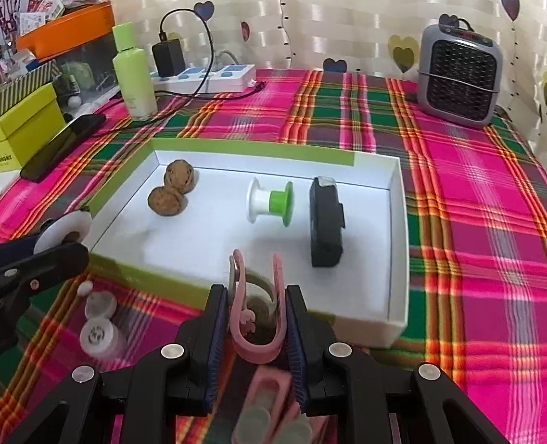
Say the depth of the spot at (x=146, y=392). (Unit: centimetres)
5.8
Say the depth of the spot at (x=99, y=344). (Unit: centimetres)
14.5
Say the depth of the spot at (x=489, y=104). (Unit: centimetres)
29.0
